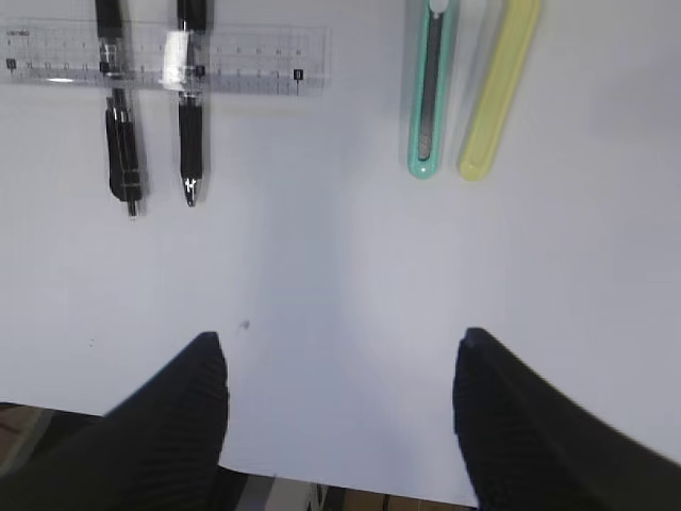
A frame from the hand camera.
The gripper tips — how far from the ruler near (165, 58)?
21.3 centimetres

